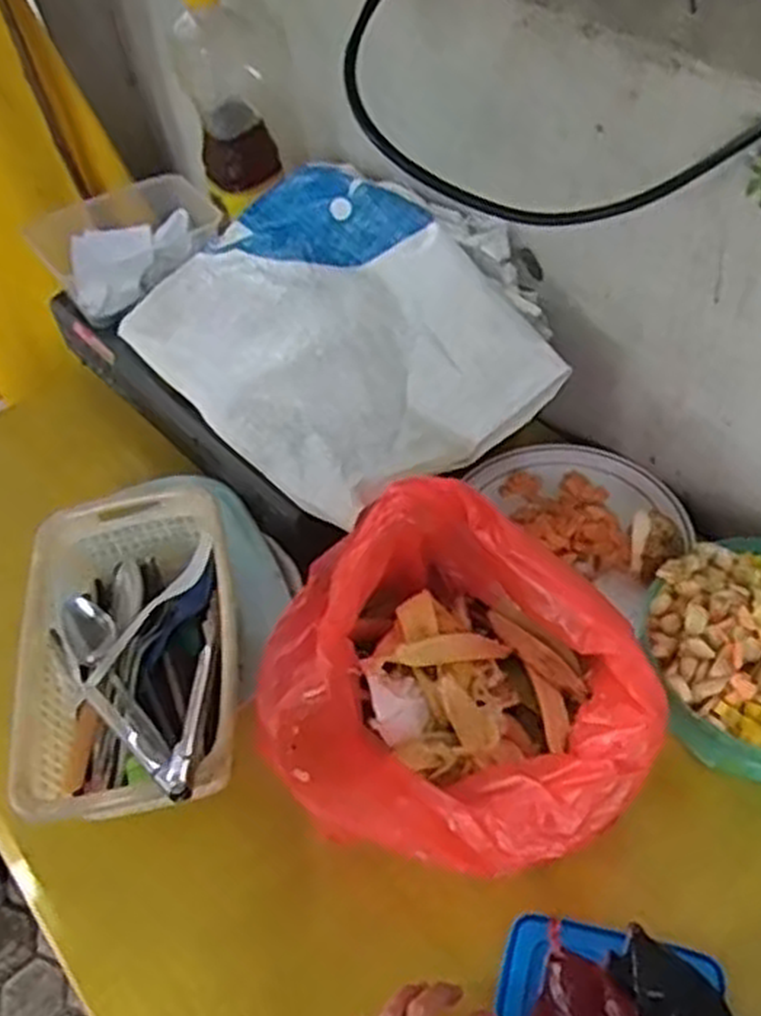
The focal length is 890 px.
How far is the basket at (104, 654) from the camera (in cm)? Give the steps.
Opposite edges: (127, 488), (127, 816)
True span ≈ 23.6 cm
Apparent span = 816 − 488 = 328 px
Distance from the camera = focal length × true span / apparent span = 890 × 23.6 / 328 = 64.0 cm
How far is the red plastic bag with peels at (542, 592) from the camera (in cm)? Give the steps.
Opposite edges: (308, 571), (616, 820)
True span ≈ 27.3 cm
Apparent span = √((616 − 308)² + (820 − 571)²) = 396 px
Distance from the camera = focal length × true span / apparent span = 890 × 27.3 / 396 = 61.4 cm
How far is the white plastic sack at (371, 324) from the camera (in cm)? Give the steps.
Opposite edges: (231, 224), (467, 466)
True span ≈ 29.8 cm
Apparent span = √((467 − 231)² + (466 − 224)²) = 338 px
Distance from the camera = focal length × true span / apparent span = 890 × 29.8 / 338 = 78.5 cm
